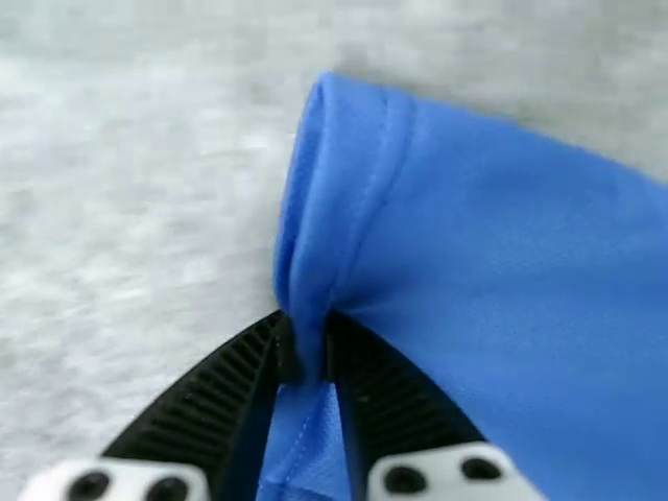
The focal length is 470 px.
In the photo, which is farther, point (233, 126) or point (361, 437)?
point (233, 126)

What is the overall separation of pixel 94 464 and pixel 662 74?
0.492 ft

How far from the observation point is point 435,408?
0.089 metres

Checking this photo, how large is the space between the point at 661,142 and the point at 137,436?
0.471 ft

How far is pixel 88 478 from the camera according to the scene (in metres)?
0.072

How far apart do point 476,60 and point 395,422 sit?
0.282 ft

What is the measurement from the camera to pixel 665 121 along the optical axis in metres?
0.124

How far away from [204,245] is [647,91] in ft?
0.401

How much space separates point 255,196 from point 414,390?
63 mm

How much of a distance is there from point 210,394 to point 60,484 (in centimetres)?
3.0

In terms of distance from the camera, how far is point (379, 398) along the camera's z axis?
9.2 cm

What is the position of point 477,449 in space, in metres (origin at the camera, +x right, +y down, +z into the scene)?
(0.025, 0.033, 0.078)

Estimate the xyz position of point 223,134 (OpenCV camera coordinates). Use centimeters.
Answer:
(-2.4, -2.8, 11.8)

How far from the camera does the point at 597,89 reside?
12.0cm

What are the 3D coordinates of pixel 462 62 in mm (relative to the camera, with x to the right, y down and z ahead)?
(34, -44, 116)

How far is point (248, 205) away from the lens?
4.96 inches

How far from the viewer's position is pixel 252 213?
12.7 centimetres

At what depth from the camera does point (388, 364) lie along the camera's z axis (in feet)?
0.335

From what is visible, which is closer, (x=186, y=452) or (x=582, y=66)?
(x=186, y=452)

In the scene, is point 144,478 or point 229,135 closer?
point 144,478

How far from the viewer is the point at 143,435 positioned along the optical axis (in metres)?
0.084
